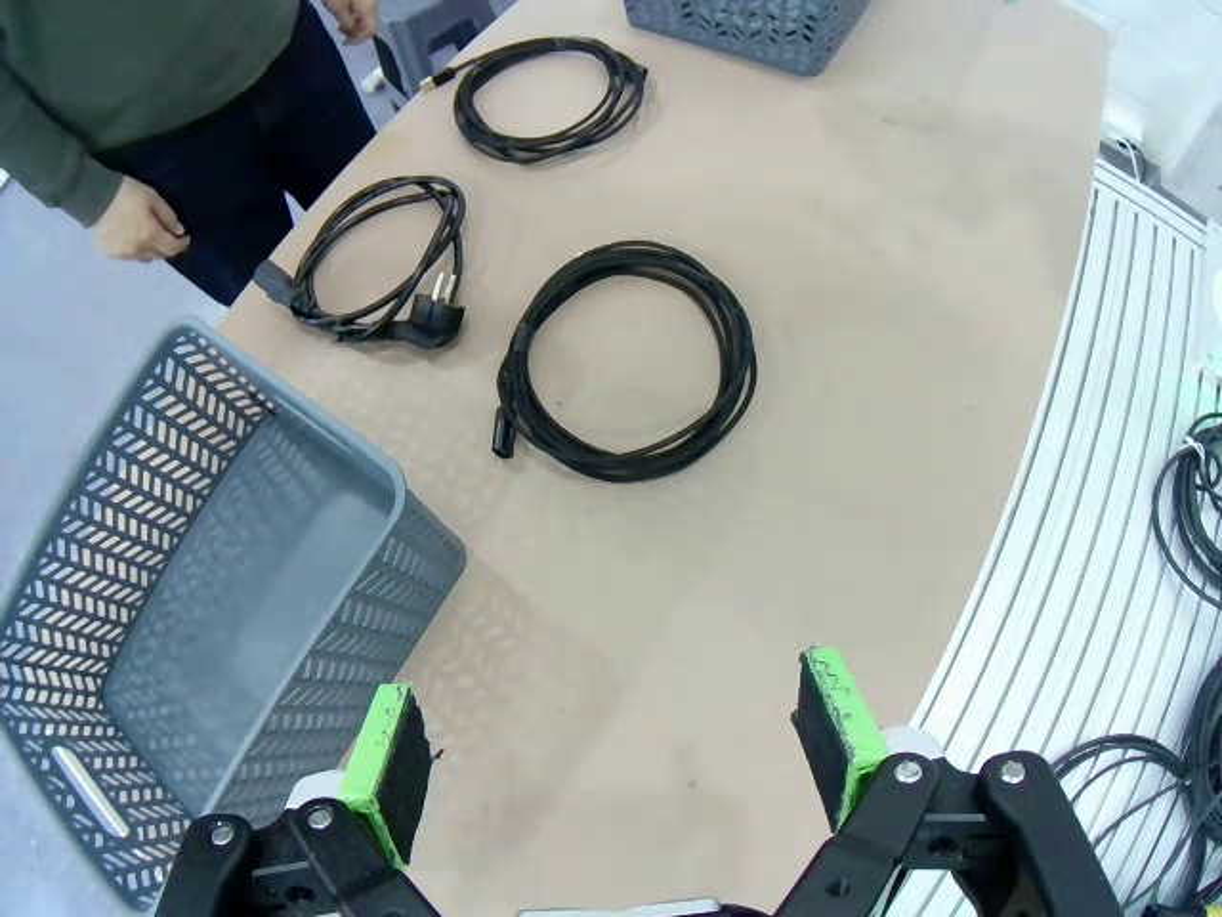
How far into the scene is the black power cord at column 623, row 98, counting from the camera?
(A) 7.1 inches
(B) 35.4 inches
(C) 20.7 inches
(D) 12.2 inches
(C) 20.7 inches
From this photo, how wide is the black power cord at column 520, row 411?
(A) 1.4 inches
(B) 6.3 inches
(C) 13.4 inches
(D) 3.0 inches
(B) 6.3 inches
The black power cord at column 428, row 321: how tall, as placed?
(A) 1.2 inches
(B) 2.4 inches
(A) 1.2 inches
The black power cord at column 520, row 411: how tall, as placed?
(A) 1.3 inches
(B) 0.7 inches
(B) 0.7 inches
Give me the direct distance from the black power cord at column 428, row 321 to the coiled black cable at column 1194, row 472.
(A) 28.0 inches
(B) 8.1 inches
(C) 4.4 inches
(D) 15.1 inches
(A) 28.0 inches
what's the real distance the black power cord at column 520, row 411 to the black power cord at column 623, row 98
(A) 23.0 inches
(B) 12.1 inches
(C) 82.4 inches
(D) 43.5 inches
(B) 12.1 inches
